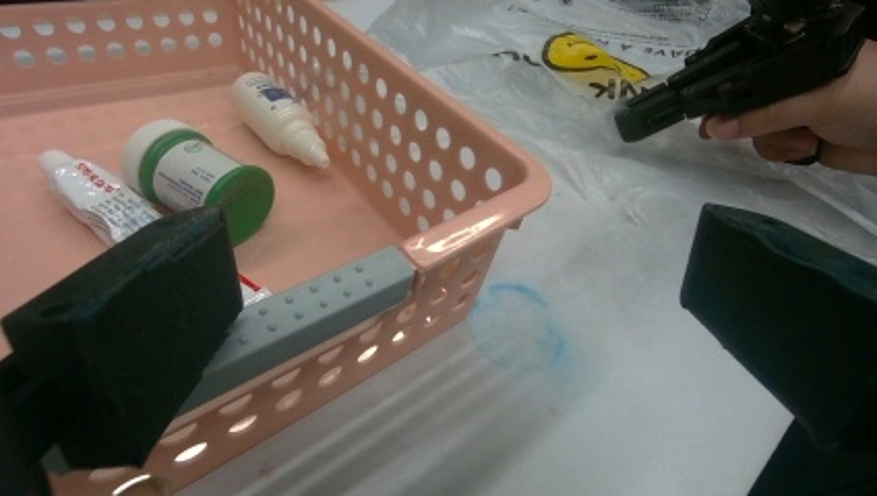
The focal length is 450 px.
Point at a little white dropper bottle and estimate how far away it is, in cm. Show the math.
Pixel: (271, 112)
Edges: (263, 141), (301, 103)
Apparent span = sqrt((301 - 263)^2 + (141 - 103)^2) = 54 px
Physical span: about 3.0 cm
Distance from the camera = focal length * physical span / apparent span = 450 * 3.0 / 54 = 25.0 cm
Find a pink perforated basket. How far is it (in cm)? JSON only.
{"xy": [114, 65], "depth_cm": 28.2}
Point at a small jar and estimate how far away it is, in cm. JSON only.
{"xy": [178, 170], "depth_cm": 19.2}
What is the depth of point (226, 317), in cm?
8.0
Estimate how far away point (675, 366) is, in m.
0.21
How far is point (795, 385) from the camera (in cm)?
6.7
